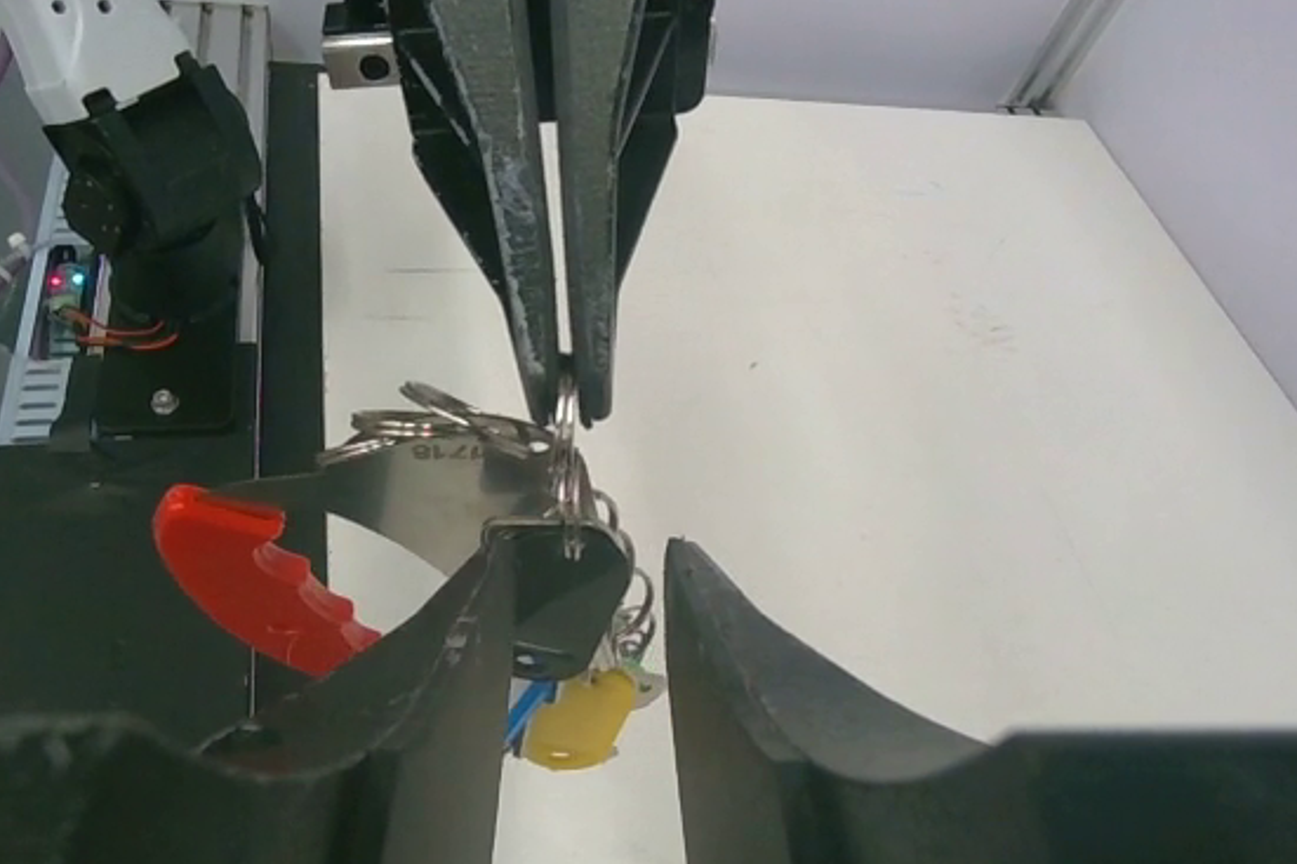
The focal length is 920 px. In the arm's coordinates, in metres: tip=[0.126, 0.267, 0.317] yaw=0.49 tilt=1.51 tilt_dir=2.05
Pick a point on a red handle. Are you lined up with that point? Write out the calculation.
Red handle: at (255, 587)
Going straight down, the gripper lands at: (585, 569)
Error right in the image ~ -0.057 m
Error up in the image ~ 0.006 m
Image right, in the arm's axes = (cos(yaw), sin(yaw)) = (cos(0.49), sin(0.49)) = (0.882, 0.471)
Image up, in the arm's axes = (-sin(yaw), cos(yaw)) = (-0.471, 0.882)
Move = error right * image right + error up * image up = -0.057 * (0.882, 0.471) + 0.006 * (-0.471, 0.882) = (-0.053, -0.022) m
Target = tip + move = (0.126, 0.267) + (-0.053, -0.022) = (0.073, 0.245) m
Distance to move = sqrt((-0.053)**2 + (-0.022)**2) = 0.057 m
Lined up (within 0.02 m)? 0.057 >= 0.02, so no
